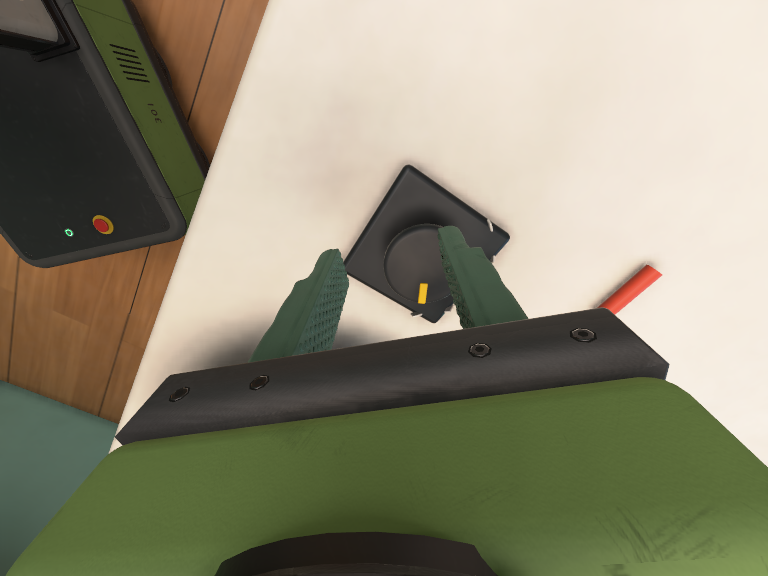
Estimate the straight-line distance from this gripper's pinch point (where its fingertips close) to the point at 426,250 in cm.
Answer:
5.6

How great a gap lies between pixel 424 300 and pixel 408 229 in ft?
0.190

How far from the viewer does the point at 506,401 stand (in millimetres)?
54

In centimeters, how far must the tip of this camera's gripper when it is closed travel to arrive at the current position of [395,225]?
7.4

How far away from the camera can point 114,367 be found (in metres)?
1.375

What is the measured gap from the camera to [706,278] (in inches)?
10.87

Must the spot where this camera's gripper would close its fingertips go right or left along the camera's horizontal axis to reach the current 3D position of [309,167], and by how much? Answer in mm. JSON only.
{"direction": "left", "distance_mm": 61}

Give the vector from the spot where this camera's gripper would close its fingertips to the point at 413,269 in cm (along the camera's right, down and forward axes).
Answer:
(1.8, 0.4, 5.6)

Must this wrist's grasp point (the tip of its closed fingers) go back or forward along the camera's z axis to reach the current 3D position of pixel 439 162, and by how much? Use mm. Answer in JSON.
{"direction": "forward", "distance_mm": 53}

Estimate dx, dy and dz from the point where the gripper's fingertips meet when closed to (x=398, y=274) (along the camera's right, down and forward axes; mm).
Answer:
(7, 7, 58)

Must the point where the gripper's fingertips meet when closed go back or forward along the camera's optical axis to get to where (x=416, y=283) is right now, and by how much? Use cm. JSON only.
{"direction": "forward", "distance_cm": 6.1}

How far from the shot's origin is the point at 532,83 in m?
0.213

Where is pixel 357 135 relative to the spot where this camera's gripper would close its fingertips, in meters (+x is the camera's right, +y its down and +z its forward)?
(-0.024, -0.093, 0.046)

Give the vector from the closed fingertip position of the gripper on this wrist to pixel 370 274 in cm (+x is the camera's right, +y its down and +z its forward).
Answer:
(-1.6, 0.6, 8.8)

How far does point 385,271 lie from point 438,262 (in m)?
0.040

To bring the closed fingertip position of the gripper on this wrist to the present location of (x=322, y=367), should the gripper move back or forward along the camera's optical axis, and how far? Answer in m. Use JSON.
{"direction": "back", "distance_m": 0.111}

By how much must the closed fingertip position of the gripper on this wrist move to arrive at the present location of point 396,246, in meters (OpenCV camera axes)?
(0.005, -0.013, 0.048)

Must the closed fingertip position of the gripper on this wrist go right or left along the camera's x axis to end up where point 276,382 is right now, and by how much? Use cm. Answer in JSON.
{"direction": "left", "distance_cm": 2.9}

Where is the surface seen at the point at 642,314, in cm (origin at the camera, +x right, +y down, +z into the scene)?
(23.9, 2.5, 29.5)

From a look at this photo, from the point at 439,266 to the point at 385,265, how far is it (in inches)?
1.60
